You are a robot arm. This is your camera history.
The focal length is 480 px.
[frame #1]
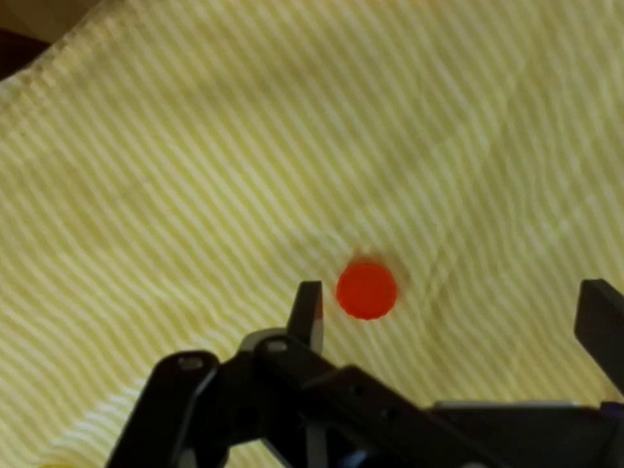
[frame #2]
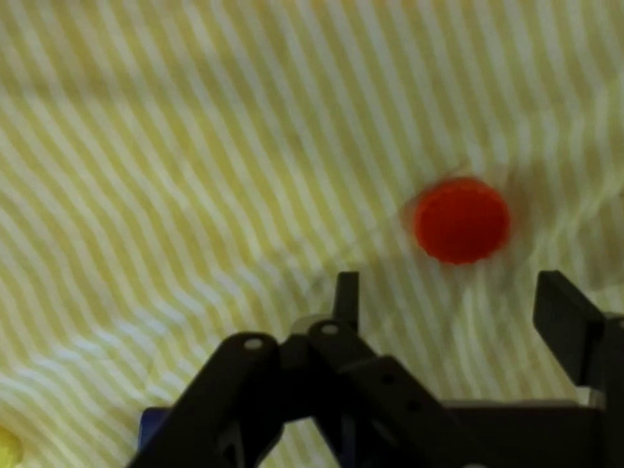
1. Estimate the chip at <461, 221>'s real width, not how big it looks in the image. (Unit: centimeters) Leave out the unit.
3.3
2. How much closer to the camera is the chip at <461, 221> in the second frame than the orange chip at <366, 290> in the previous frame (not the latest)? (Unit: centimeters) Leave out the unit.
9.4
